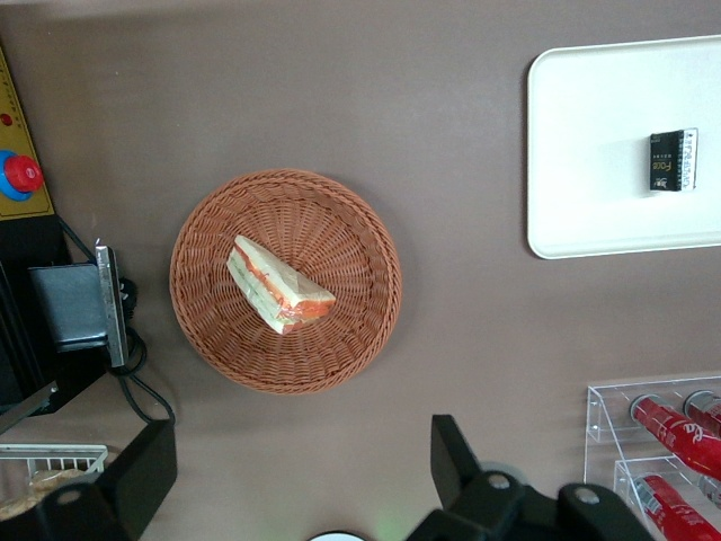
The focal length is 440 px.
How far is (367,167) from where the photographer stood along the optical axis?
1.891 feet

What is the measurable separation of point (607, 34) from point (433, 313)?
419 mm

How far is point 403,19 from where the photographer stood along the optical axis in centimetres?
53.6

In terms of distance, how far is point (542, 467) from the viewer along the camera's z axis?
683 millimetres

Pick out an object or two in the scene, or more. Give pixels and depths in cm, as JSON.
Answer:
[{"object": "sandwich", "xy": [277, 286], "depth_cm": 49.8}, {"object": "round basket", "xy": [338, 220], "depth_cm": 57.7}]

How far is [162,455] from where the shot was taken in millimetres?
133

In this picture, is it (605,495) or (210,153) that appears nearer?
(605,495)

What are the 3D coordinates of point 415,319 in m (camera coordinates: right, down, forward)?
(0.074, 0.062, 0.626)

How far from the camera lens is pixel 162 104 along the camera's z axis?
0.555 meters

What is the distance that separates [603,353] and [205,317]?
22.52 inches

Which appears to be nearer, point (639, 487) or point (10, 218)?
point (10, 218)

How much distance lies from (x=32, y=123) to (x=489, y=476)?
2.256 feet

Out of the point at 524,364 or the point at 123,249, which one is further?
the point at 524,364

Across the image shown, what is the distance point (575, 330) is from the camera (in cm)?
63.2

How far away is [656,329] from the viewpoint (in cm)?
63.3

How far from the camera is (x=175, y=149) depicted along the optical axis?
0.568 meters

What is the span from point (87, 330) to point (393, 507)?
52.4 centimetres

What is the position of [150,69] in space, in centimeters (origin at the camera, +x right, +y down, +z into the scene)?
(-26.8, -26.0, 54.6)
